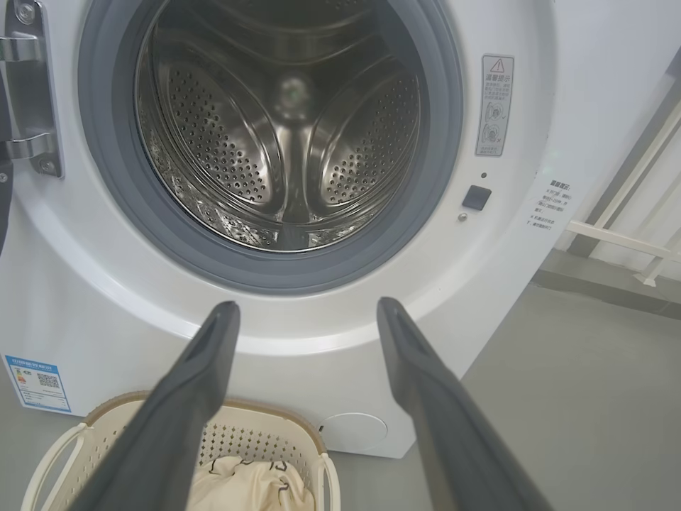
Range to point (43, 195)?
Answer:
29.0 centimetres.
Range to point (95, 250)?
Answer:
32.9 centimetres.
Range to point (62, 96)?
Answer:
24.7 centimetres.
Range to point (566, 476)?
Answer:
63.9 centimetres.
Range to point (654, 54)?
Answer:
25.7 centimetres.
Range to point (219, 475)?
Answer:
38.9 centimetres.
